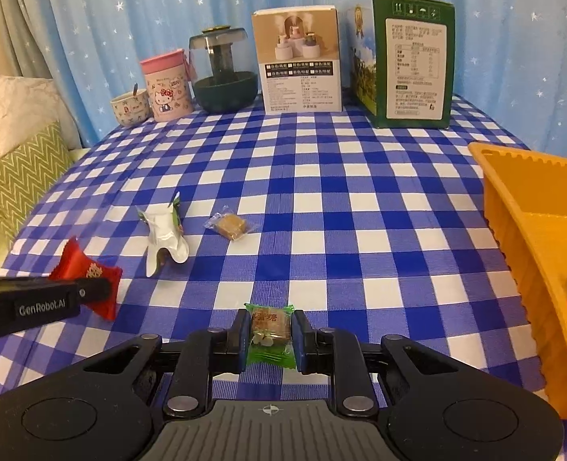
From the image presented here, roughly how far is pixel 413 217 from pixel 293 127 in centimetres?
24.3

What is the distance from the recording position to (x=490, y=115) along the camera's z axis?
2.027ft

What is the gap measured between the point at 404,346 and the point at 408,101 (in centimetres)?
40.1

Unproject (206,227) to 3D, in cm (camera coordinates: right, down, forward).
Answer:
(-7.3, -0.3, 28.0)

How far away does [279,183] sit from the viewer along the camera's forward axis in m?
0.32

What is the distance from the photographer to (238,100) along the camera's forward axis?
1.689 feet

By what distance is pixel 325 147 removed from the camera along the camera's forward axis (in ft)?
1.22

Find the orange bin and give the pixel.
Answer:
(531, 248)

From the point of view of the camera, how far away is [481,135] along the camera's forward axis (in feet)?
1.28

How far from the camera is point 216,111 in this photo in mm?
525

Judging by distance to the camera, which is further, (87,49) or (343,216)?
(87,49)

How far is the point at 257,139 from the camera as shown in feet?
1.36

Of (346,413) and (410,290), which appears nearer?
(346,413)

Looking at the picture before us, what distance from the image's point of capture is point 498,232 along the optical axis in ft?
0.73

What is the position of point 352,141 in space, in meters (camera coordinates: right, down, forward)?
(0.092, -0.119, 0.382)

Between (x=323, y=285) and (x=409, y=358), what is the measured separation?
14.8 cm

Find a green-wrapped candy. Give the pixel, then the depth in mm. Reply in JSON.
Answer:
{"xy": [269, 335], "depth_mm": 128}

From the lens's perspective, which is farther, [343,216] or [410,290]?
[343,216]

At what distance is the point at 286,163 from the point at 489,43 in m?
0.65
